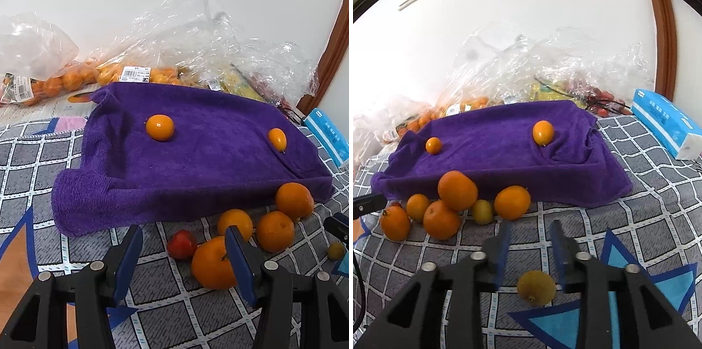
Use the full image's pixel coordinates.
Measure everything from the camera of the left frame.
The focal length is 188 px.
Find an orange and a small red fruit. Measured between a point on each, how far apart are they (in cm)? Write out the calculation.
Orange: at (213, 263), depth ≈ 11.8 cm
Small red fruit: at (182, 243), depth ≈ 13.5 cm
Gap across the image ≈ 2.3 cm
Depth gap = 13.5 − 11.8 = 1.7 cm
Distance = √(gap across the image² + depth gap²) = √(2.3² + 1.7²) = 2.9 cm
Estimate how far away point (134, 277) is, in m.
0.125
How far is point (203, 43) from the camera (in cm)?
31.2
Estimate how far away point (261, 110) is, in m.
0.333
